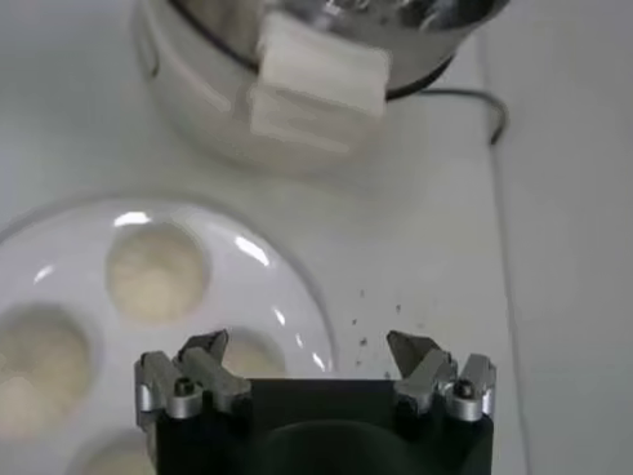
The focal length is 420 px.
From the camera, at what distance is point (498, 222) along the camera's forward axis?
1.645 ft

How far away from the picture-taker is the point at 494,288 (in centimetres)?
47.8

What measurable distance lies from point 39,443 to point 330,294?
0.875 feet

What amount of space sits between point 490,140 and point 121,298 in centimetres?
45.0

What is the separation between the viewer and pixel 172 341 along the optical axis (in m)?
0.35

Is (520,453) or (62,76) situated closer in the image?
(62,76)

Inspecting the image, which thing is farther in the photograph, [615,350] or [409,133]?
[409,133]

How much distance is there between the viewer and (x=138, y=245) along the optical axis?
353mm

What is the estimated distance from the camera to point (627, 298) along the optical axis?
410 mm

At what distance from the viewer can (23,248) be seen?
31.8 centimetres

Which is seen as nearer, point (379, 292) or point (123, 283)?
point (123, 283)

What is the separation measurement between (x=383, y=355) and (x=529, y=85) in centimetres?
41.0

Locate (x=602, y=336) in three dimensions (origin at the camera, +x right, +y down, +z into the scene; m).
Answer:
(0.277, 0.096, 0.424)

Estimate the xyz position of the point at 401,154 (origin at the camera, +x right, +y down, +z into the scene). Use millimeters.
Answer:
(94, -92, 478)

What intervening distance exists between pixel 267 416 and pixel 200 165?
0.982ft

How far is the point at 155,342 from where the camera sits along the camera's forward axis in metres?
0.34

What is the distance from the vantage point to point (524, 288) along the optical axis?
1.615 feet

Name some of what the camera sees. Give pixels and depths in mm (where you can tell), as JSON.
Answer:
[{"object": "baozi", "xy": [156, 272], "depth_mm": 355}, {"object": "steamer", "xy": [298, 58]}]
